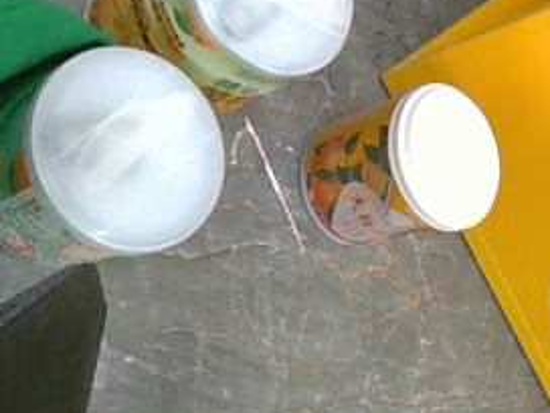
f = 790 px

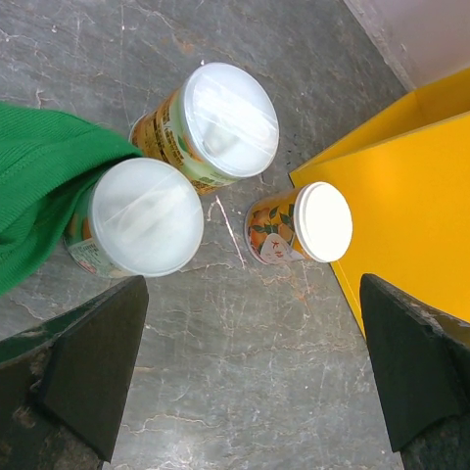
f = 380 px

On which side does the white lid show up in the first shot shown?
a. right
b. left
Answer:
b
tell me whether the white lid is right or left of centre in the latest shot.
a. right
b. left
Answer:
b
